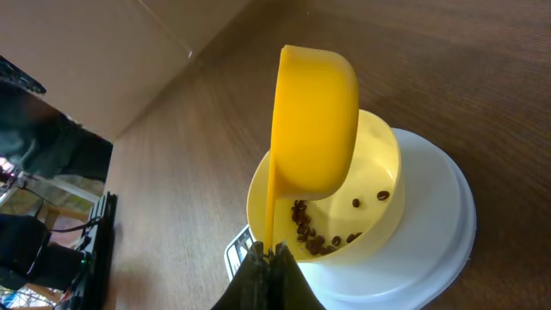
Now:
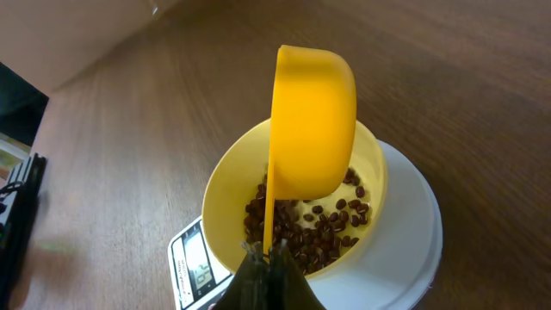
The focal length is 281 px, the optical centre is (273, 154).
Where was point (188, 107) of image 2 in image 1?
[228, 131]
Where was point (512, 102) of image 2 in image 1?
[536, 69]
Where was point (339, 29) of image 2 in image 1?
[354, 36]
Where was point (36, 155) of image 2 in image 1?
[108, 193]
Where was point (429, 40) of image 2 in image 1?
[442, 28]
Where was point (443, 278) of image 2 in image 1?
[483, 251]
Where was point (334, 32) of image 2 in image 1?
[350, 39]
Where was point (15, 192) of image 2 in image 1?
[96, 225]
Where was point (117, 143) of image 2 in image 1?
[171, 173]
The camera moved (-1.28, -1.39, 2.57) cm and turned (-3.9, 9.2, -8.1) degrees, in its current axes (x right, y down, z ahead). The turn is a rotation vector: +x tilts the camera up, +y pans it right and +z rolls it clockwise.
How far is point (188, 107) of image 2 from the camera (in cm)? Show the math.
Match in image 1: (228, 131)
Lens distortion: small
With the camera's turn undone = (228, 131) rotated by (3.9, -9.2, 8.1) degrees = (185, 101)
Parallax in y = 101 - 107 = -6 px, too small to triangulate
Estimated depth ≈ 43.8 cm
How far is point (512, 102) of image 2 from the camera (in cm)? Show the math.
Match in image 1: (536, 69)
Lens distortion: small
With the camera's turn undone = (536, 69) rotated by (3.9, -9.2, 8.1) degrees = (475, 91)
Parallax in x = 475 - 512 = -37 px
Pixels from centre = 475 - 273 = 202 px
Depth = (focal length * move right - pixels from centre * move ahead) / parallax = (281 * (-1.28) - 202 * 2.57) / (-37) = (-359.68 - 519.14) / (-37) = -878.82 / (-37) = 23.8 cm
